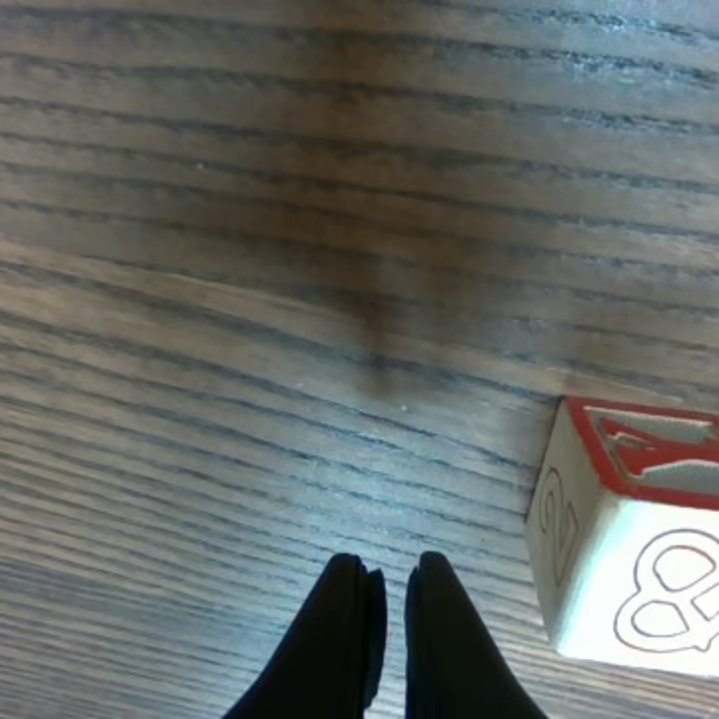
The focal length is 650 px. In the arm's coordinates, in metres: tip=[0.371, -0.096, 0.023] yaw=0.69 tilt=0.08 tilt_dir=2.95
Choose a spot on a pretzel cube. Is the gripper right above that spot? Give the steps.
Pretzel cube: pixel (660, 538)
Spot straight below the gripper: (375, 474)
Offset right in the image ≈ 0.041 m
Offset up in the image ≈ 0.010 m (measured in the arm's xy plane; from this camera angle, the point appears below the landing spot)
Image right, in the arm's axes = (cos(yaw), sin(yaw)) = (cos(0.69), sin(0.69)) = (0.771, 0.637)
Image up, in the arm's axes = (-sin(yaw), cos(yaw)) = (-0.637, 0.771)
Move = offset right · image right + offset up · image up = 0.041 · (0.771, 0.637) + 0.010 · (-0.637, 0.771) = (0.025, 0.034) m
Goal = tip + move = (0.371, -0.096) + (0.025, 0.034) = (0.396, -0.062) m
Length of the move = √(0.025² + 0.034²) = 0.042 m
Lined up (within 0.02 m)? 0.042 ≥ 0.02, so no
